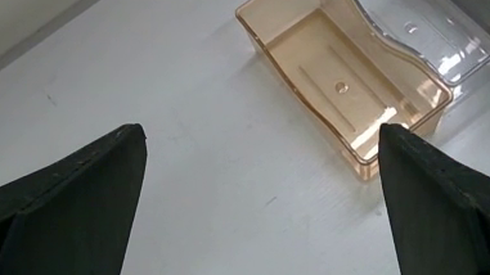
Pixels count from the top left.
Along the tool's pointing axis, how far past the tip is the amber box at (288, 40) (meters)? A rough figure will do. 0.23 meters more.
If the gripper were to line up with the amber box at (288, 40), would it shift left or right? Hmm, right.
